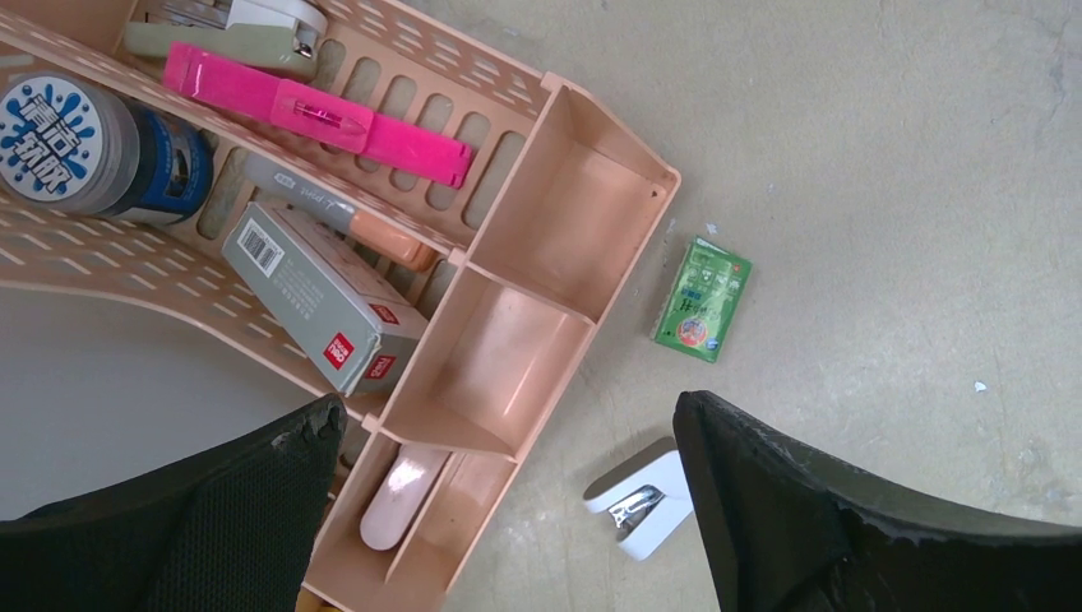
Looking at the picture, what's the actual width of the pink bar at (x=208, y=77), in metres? Roughly 0.024 m.
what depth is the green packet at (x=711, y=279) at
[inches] Roughly 11.1 in.
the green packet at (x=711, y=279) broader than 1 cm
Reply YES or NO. YES.
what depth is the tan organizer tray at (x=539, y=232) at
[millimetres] Roughly 305 mm.
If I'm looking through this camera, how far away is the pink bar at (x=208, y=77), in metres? Roughly 0.278 m.
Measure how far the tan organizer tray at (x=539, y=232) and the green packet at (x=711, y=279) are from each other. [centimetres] Roughly 9.6 cm.
